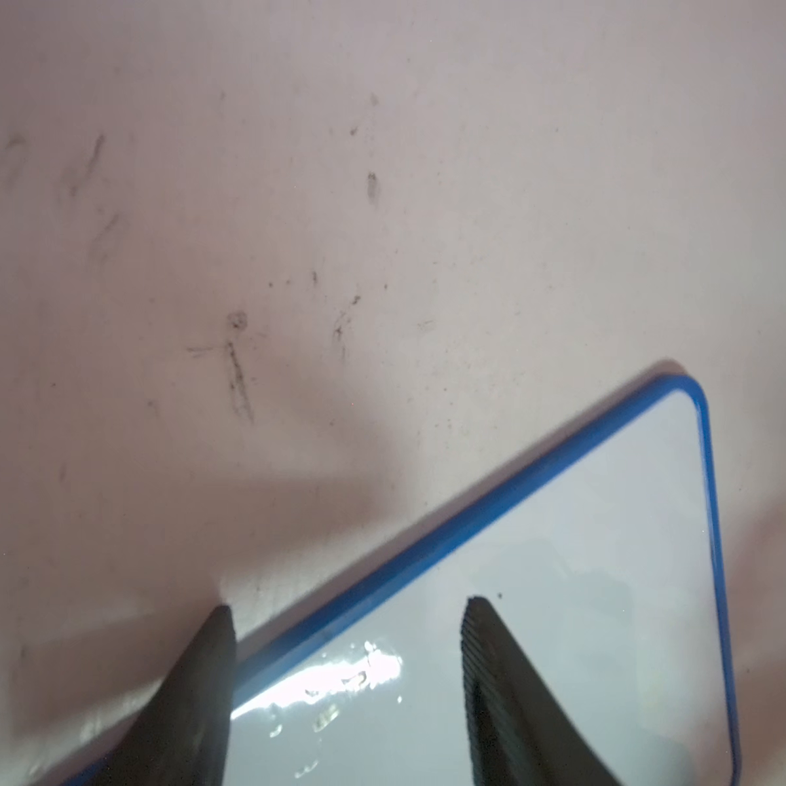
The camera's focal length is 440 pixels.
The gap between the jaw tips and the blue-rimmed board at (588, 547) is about 4.0 inches.
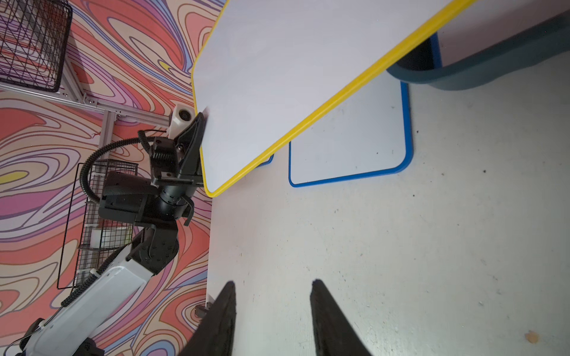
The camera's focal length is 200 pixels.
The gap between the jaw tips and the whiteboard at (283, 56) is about 6.4 inches.
